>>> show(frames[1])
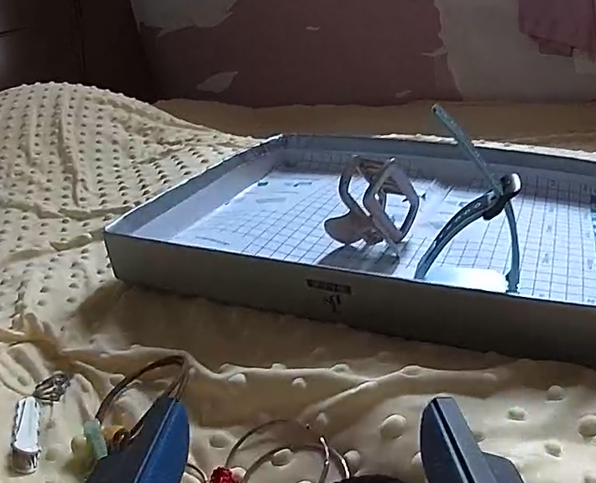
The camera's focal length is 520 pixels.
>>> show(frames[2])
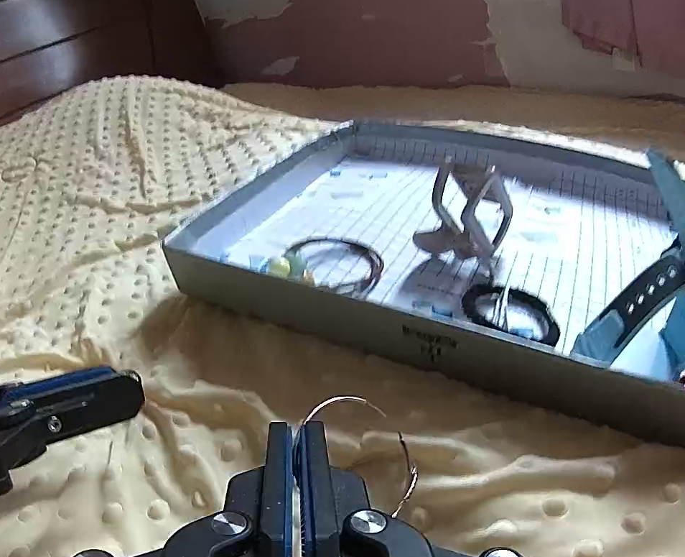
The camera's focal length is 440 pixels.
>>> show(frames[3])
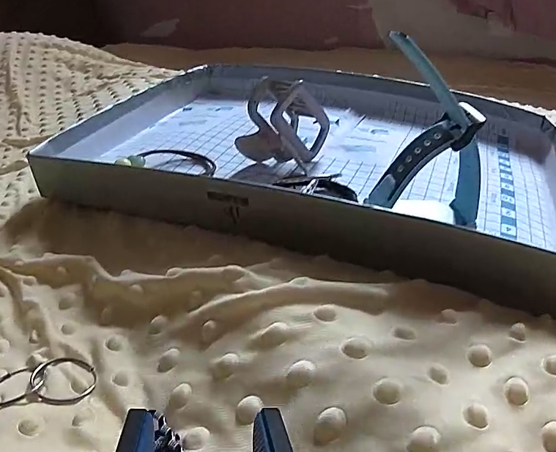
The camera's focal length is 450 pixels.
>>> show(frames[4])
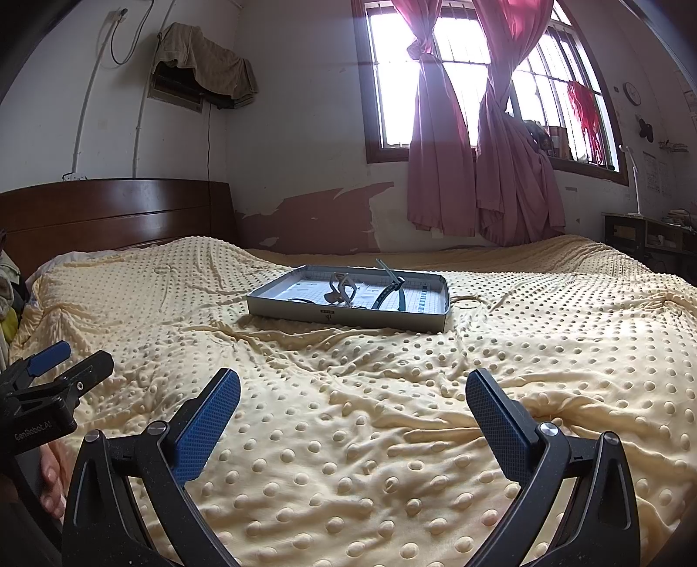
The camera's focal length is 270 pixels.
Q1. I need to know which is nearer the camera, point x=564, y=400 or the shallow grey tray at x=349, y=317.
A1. point x=564, y=400

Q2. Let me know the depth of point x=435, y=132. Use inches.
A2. 43.6

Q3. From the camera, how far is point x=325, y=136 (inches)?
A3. 51.2

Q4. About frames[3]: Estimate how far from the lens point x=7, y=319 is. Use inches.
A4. 7.8

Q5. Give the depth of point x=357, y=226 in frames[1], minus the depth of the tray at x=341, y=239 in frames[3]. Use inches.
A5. 4.6

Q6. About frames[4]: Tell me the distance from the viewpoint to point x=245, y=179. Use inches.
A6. 57.2

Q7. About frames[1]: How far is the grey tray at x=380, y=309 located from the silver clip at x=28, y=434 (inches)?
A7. 7.1

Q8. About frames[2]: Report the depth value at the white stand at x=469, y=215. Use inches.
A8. 8.5

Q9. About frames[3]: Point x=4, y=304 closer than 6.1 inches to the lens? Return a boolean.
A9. false

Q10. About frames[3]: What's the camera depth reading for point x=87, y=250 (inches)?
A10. 9.2

